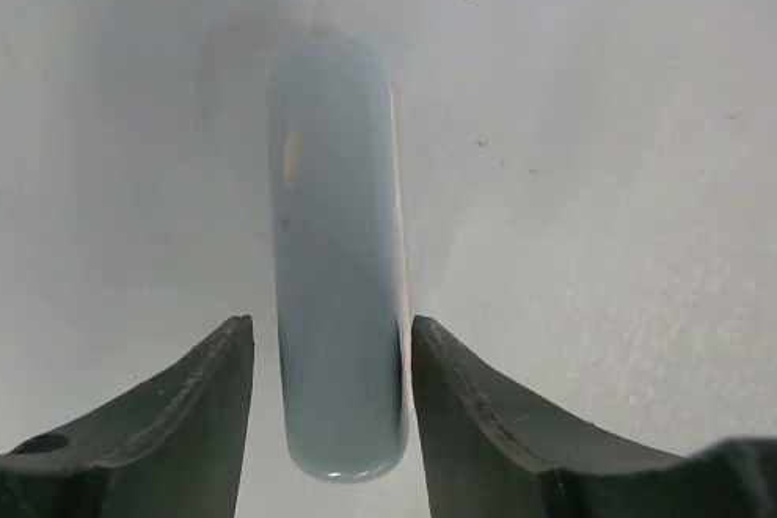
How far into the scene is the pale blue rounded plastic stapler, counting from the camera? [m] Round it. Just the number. 0.15
